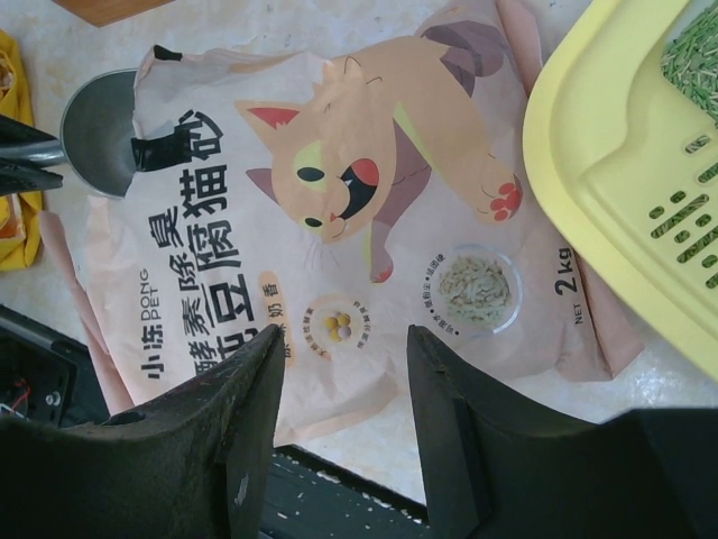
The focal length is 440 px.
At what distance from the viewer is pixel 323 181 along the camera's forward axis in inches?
9.10

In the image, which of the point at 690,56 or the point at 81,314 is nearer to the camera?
the point at 690,56

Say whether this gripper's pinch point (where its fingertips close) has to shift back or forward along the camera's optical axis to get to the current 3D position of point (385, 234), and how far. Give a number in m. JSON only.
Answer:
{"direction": "forward", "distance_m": 0.092}

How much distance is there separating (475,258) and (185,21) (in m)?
0.364

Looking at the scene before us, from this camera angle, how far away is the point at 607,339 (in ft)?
0.785

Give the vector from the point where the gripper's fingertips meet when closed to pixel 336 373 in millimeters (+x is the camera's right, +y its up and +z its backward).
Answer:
(-9, -36, -97)

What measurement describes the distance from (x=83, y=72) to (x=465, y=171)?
0.446 meters

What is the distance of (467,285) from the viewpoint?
23.4 centimetres

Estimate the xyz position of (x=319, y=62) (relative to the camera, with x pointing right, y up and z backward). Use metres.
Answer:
(-0.021, 0.112, -0.232)

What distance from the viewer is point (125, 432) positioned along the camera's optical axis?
0.060 meters

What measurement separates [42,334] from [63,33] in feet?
1.081

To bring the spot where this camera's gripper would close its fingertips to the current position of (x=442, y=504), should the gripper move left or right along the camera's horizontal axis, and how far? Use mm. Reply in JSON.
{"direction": "right", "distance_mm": 22}

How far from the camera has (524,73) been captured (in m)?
0.262

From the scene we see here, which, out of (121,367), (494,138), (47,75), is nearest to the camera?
(494,138)

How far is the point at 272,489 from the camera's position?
1.113ft

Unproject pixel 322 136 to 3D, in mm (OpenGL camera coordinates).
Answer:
(-19, 72, -230)

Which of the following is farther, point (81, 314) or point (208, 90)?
point (81, 314)

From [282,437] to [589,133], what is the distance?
0.221 m

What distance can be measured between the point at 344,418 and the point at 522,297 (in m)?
0.119

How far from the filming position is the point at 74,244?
0.991 feet

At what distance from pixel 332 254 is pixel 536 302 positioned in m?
0.111

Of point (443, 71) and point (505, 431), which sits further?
point (443, 71)

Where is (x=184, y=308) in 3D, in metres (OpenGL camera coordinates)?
(-0.106, -0.021, -0.266)

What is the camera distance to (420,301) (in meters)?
0.242

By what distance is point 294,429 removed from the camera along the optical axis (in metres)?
0.253

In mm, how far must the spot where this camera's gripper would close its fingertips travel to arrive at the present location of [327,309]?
101

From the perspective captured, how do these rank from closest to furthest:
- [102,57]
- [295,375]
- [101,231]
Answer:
[295,375], [101,231], [102,57]
